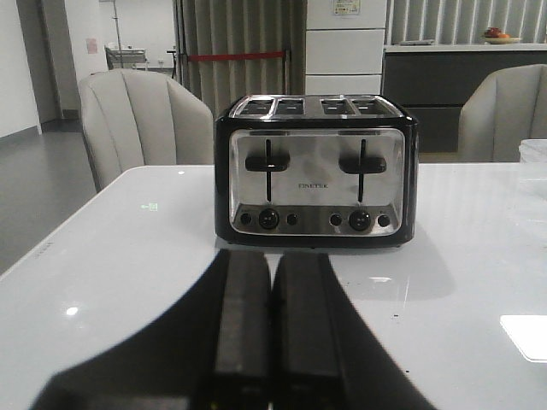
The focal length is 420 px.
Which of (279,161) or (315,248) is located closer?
(279,161)

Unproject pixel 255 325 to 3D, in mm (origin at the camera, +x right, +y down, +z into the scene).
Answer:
(-4, 30, 90)

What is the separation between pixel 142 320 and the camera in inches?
16.69

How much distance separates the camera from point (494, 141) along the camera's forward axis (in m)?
1.652

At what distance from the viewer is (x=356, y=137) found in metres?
0.501

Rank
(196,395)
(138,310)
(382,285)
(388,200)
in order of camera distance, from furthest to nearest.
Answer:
(388,200)
(382,285)
(138,310)
(196,395)

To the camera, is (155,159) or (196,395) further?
(155,159)

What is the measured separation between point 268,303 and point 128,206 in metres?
0.670

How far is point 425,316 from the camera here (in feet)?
1.396

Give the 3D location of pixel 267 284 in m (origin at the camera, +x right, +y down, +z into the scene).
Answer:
(-0.002, 0.025, 0.108)

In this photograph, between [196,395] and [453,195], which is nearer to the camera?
[196,395]

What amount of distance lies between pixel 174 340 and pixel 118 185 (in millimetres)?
795

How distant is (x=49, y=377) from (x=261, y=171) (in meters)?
0.289

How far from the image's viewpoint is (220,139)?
1.704ft

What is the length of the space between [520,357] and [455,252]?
192 millimetres

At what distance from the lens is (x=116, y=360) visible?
71 mm

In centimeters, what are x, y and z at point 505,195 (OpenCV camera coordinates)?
(40.7, 1.6, 74.3)

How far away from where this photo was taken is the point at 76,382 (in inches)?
2.55

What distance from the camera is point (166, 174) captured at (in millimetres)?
880

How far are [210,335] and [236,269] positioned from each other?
2.9 centimetres

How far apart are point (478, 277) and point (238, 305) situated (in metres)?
0.473

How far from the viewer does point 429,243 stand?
0.574 metres

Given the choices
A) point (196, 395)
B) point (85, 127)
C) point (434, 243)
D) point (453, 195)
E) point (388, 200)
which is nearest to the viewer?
point (196, 395)
